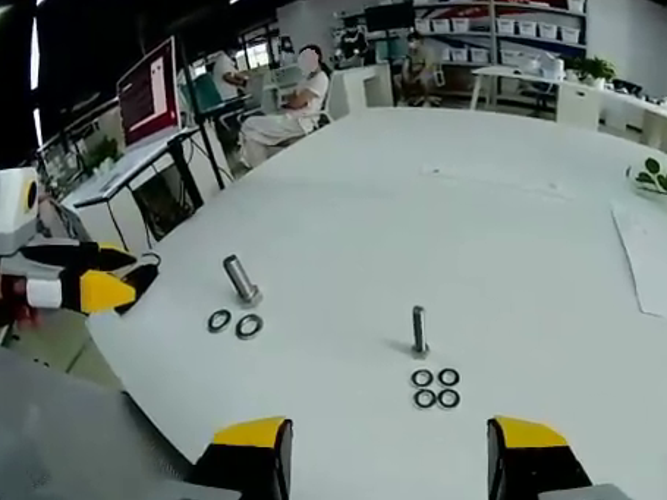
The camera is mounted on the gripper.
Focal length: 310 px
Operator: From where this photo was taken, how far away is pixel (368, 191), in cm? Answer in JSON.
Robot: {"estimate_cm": 54.9}
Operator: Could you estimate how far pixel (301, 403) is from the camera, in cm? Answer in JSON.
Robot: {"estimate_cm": 25.3}
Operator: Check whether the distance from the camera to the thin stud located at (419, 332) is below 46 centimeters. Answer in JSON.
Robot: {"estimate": true}
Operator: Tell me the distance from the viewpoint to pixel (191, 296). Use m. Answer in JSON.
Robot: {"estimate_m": 0.421}
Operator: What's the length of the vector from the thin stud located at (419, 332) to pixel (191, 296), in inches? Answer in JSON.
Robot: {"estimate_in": 13.1}
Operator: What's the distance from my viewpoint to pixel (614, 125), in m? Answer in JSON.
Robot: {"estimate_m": 2.852}
